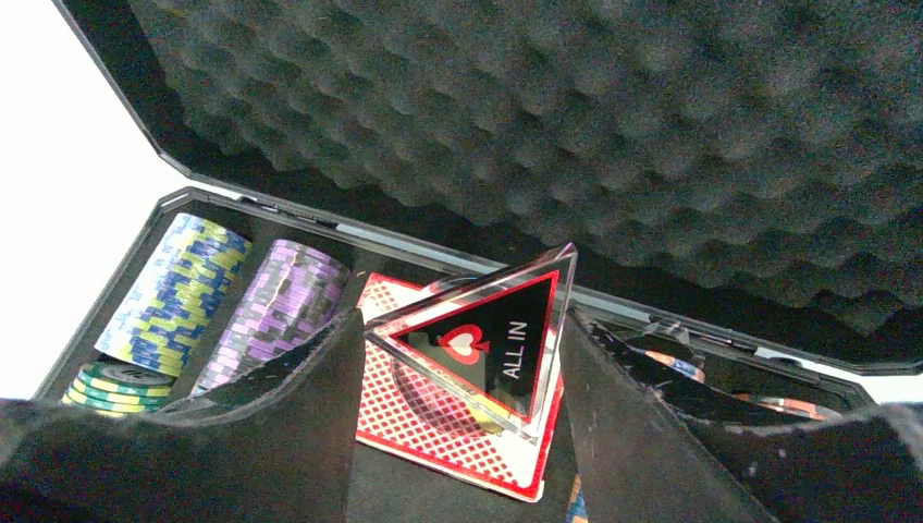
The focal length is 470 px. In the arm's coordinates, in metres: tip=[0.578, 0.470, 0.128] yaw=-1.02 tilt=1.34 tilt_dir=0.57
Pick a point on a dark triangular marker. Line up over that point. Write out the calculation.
Dark triangular marker: pixel (472, 337)
Spot straight below the gripper: (463, 317)
Offset right in the image ~ 0.004 m
Offset up in the image ~ -0.011 m
Image right, in the arm's axes = (cos(yaw), sin(yaw)) = (cos(-1.02), sin(-1.02)) = (0.523, -0.852)
Image up, in the arm's axes = (-sin(yaw), cos(yaw)) = (0.852, 0.523)
Move = offset right * image right + offset up * image up = 0.004 * (0.523, -0.852) + (-0.011) * (0.852, 0.523) = (-0.007, -0.009) m
New position = tip + move = (0.578, 0.470) + (-0.007, -0.009) = (0.571, 0.461) m
Distance to move = sqrt((-0.007)**2 + (-0.009)**2) = 0.011 m
Lined up already (within 0.02 m)? 0.011 < 0.02, so yes
